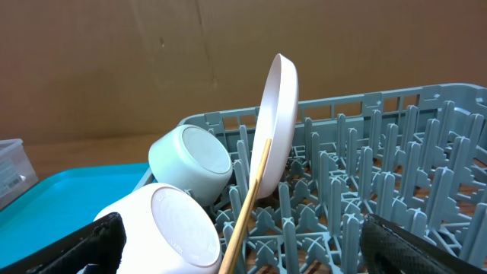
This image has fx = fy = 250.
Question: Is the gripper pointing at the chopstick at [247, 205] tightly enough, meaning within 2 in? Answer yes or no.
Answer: no

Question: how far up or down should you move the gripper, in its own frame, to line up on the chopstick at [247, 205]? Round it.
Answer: 3 in down

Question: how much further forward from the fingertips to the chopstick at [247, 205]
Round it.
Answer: around 4 in

